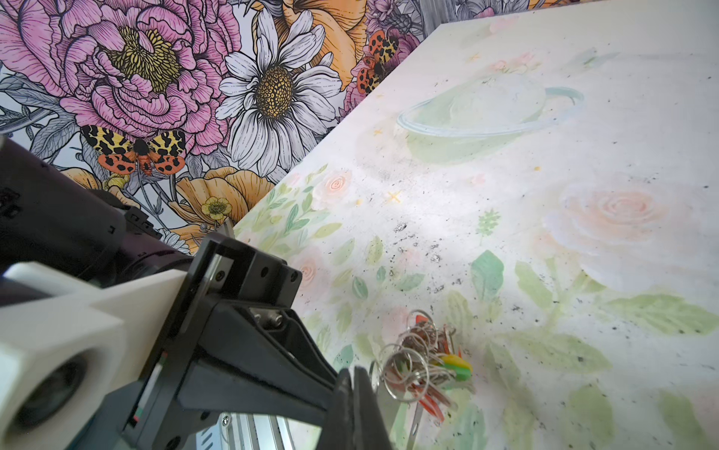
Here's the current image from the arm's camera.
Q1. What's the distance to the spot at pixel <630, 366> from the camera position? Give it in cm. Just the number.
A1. 17.7

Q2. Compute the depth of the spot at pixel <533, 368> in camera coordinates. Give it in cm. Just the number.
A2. 20.2

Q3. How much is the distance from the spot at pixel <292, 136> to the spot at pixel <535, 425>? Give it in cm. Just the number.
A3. 64.2

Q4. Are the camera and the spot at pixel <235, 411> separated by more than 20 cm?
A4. No

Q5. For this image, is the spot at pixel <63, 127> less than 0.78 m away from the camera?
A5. Yes

